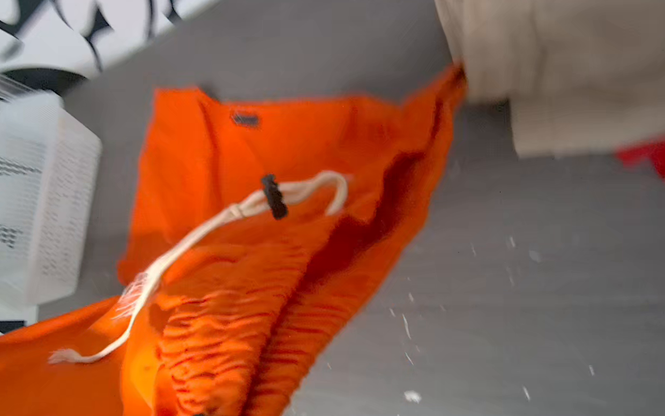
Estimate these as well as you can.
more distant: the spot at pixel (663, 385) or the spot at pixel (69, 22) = The spot at pixel (69, 22)
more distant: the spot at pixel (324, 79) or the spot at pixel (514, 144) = The spot at pixel (324, 79)
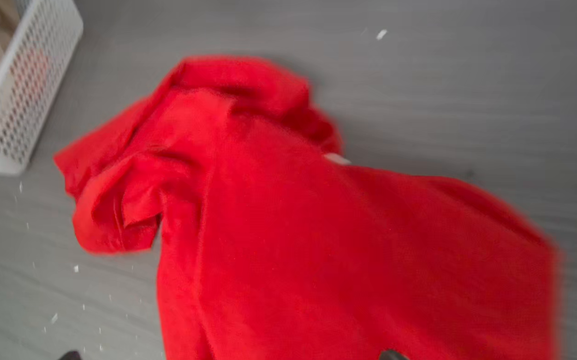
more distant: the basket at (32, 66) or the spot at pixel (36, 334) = The basket at (32, 66)
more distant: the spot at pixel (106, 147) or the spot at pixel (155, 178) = The spot at pixel (106, 147)
